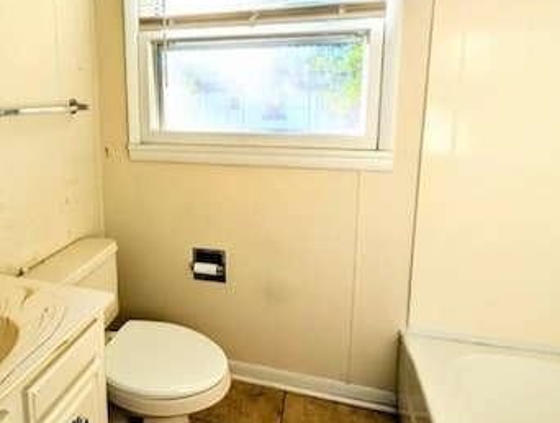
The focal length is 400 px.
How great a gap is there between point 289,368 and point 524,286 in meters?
1.00

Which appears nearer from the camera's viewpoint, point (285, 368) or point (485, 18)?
point (485, 18)

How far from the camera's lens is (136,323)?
166cm

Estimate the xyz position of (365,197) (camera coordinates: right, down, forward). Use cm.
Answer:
(32, -8, 171)

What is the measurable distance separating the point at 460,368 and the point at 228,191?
1073 mm

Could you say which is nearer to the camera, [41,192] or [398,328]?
[41,192]

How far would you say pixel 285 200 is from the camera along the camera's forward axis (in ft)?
5.69

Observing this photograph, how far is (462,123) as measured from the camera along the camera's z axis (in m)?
1.58

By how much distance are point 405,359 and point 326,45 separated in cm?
127

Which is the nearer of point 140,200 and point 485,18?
point 485,18

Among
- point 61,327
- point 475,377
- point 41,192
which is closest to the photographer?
point 61,327

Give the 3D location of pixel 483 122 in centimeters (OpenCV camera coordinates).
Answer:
(71, -34, 157)

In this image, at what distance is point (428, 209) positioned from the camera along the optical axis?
169 cm

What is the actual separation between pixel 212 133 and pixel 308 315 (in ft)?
2.95

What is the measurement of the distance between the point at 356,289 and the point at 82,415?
1.13 metres

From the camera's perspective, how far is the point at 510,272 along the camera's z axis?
68.2 inches

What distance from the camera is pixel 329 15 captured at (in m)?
1.50

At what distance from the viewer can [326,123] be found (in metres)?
1.64

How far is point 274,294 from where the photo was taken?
6.14ft

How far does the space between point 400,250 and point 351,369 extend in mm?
586

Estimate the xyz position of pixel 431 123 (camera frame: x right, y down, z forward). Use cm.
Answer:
(54, -35, 159)

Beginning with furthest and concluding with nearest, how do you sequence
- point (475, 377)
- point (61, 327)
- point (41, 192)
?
point (475, 377) > point (41, 192) > point (61, 327)

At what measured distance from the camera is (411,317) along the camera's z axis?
72.1 inches
